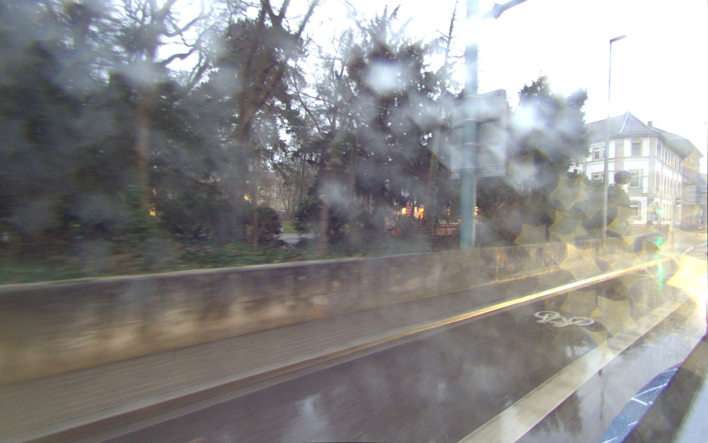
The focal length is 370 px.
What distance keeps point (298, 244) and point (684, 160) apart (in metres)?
70.6

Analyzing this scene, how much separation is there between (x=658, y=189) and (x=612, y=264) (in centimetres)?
4585

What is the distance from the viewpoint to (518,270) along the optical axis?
29.2 feet

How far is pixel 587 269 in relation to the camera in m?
11.5

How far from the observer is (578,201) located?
15.8m

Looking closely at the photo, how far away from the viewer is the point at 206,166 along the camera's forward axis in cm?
742

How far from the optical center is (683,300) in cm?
713

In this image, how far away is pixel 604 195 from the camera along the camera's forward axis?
1793cm

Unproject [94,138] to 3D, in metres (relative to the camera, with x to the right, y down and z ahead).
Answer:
(-3.82, -1.14, 5.47)

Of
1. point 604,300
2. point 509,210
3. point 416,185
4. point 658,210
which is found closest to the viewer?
point 509,210

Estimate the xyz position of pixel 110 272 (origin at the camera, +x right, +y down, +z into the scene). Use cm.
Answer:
(-319, 72, 488)

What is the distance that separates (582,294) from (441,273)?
7548mm

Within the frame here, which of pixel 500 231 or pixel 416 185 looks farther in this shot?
pixel 416 185

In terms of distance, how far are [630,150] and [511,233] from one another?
153ft

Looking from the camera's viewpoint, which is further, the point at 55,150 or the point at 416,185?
the point at 416,185

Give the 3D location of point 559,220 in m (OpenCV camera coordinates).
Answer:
(8.66, 0.13, 15.04)

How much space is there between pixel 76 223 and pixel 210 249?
3743 millimetres

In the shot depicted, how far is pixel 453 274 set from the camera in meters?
7.10

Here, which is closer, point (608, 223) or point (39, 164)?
point (39, 164)

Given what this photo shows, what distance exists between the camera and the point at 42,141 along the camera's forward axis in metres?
5.57

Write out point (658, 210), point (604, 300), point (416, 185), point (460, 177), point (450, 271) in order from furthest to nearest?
point (658, 210) → point (604, 300) → point (416, 185) → point (460, 177) → point (450, 271)

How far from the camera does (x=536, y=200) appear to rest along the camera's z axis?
13.4 meters

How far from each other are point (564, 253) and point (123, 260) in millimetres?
11127
